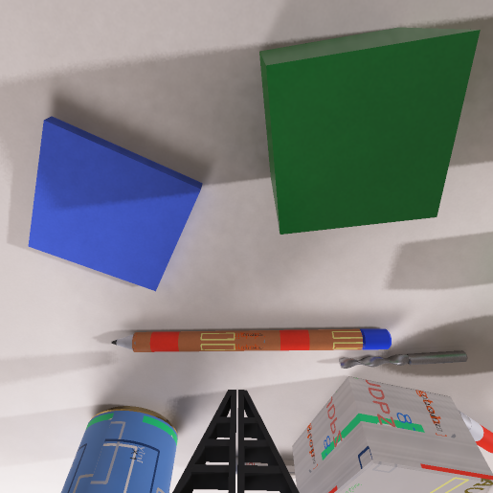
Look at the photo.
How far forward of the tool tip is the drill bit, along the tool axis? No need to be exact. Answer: Approximately 1 inch.
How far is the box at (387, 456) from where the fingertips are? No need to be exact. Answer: Approximately 3 inches.
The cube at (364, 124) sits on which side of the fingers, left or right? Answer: Right.
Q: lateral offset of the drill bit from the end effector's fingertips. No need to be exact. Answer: 3 inches right.
